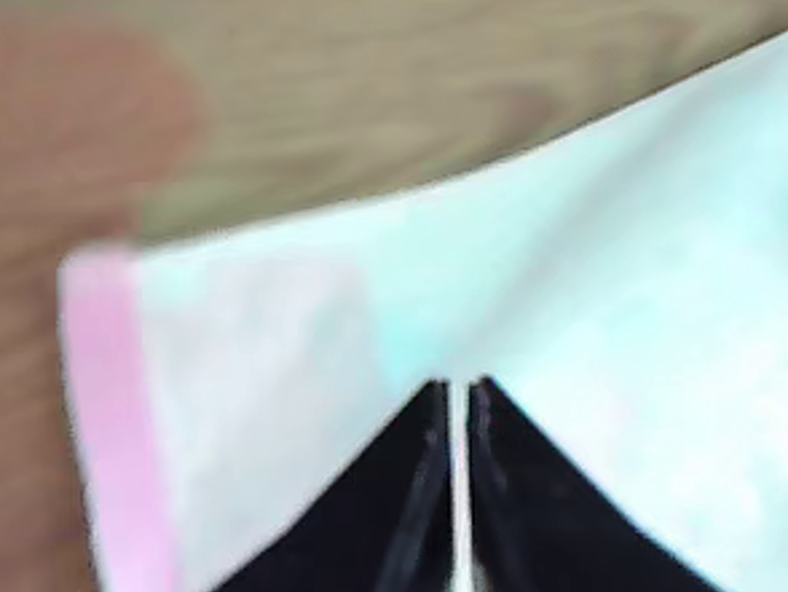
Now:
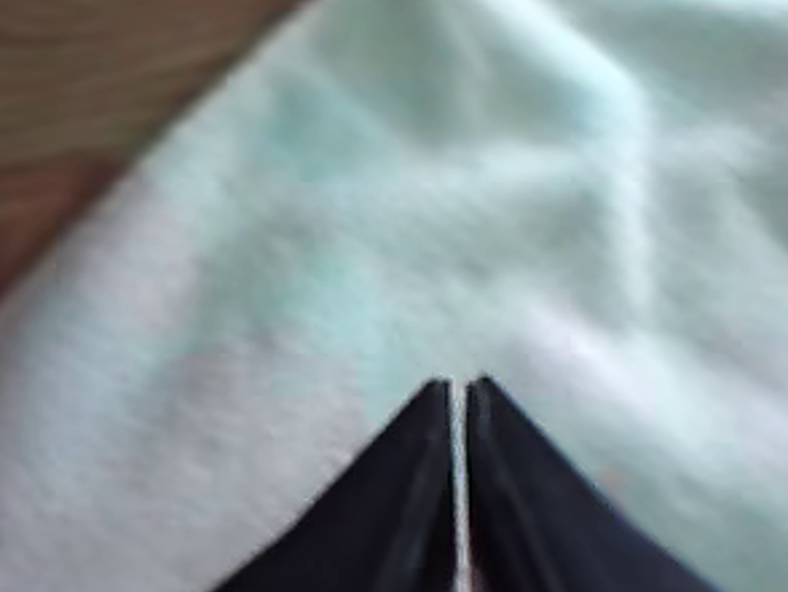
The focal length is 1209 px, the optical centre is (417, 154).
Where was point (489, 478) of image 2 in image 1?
on the gripper
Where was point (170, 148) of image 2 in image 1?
out of view
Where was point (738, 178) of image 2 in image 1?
out of view
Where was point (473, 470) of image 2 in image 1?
on the gripper
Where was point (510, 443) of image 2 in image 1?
on the gripper
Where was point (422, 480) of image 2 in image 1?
on the gripper
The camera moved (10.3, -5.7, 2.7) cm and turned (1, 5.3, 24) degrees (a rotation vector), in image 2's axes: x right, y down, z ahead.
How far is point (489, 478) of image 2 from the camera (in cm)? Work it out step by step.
Match in image 1: it moves with the camera, so can't triangulate
Depth ≈ 10.7 cm
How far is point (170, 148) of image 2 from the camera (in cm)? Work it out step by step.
Match in image 1: out of view, so can't triangulate
Depth ≈ 25.5 cm
